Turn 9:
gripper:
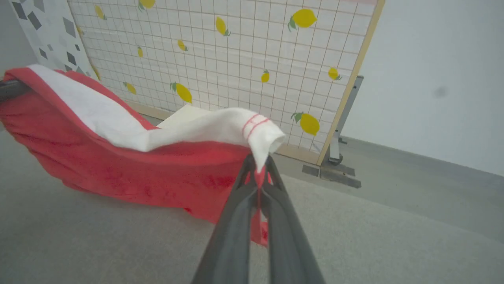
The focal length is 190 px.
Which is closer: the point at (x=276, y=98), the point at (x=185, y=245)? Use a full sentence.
Depth-wise, of the point at (x=276, y=98) and the point at (x=185, y=245), the nearer is the point at (x=185, y=245).
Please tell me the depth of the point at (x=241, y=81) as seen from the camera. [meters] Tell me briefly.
The depth of the point at (x=241, y=81) is 0.767 meters.
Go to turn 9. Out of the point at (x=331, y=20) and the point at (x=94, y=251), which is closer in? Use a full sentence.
From the camera's viewpoint, the closer of the point at (x=331, y=20) and the point at (x=94, y=251) is the point at (x=94, y=251).
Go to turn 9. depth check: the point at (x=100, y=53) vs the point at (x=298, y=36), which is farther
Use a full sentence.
Between the point at (x=100, y=53) and the point at (x=298, y=36), the object deeper in the scene is the point at (x=100, y=53).
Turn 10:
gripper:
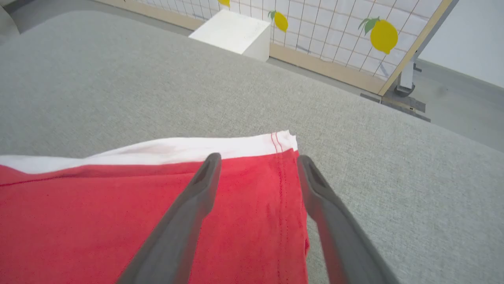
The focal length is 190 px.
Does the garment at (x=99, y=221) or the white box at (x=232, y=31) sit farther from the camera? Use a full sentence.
Of the garment at (x=99, y=221) and the white box at (x=232, y=31), the one with the larger depth is the white box.
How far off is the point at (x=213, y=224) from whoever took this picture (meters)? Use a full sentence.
The image puts the point at (x=213, y=224) at a depth of 0.145 meters.
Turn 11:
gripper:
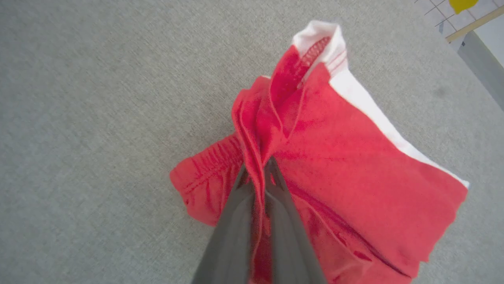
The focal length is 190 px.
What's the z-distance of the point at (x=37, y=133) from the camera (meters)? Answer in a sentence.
The camera's distance to the point at (x=37, y=133) comes out to 0.120 meters.
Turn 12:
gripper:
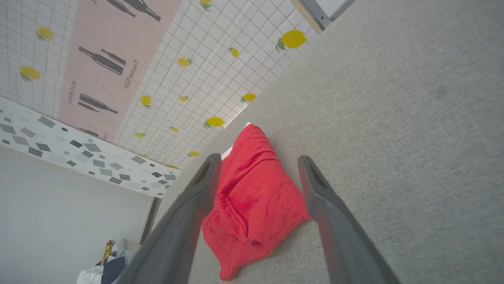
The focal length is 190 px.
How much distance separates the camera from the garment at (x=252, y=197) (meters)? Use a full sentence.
Seen from the camera, the garment at (x=252, y=197) lies at a depth of 0.215 meters.
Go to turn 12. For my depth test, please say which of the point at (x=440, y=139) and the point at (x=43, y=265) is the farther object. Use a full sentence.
In terms of distance to the camera, between the point at (x=440, y=139) and the point at (x=43, y=265) the larger belongs to the point at (x=43, y=265).
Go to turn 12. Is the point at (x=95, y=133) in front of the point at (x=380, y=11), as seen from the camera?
no
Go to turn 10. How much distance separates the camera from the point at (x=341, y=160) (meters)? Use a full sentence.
As far as I can tell, the point at (x=341, y=160) is 0.185 meters from the camera.
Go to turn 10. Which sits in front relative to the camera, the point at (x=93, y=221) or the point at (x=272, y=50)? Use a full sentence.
Between the point at (x=272, y=50) and the point at (x=93, y=221), the nearer to the camera turns out to be the point at (x=93, y=221).
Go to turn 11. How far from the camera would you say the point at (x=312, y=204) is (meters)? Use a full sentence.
The z-distance from the camera to the point at (x=312, y=204) is 0.122 meters.
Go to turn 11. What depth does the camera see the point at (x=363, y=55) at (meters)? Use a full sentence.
The z-distance from the camera to the point at (x=363, y=55) is 0.166 meters.
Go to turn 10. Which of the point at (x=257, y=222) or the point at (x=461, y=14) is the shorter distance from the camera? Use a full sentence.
Of the two, the point at (x=257, y=222) and the point at (x=461, y=14), the one nearest the camera is the point at (x=257, y=222).
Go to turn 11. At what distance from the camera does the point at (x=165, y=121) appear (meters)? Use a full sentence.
In camera coordinates, the point at (x=165, y=121) has a depth of 0.130 meters.
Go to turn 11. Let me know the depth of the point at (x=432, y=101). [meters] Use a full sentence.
From where the picture was taken, the point at (x=432, y=101) is about 0.177 meters away.
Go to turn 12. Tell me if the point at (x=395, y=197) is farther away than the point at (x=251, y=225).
no
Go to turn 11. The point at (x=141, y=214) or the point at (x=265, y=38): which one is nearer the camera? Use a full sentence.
The nearer to the camera, of the point at (x=141, y=214) and the point at (x=265, y=38), is the point at (x=141, y=214).
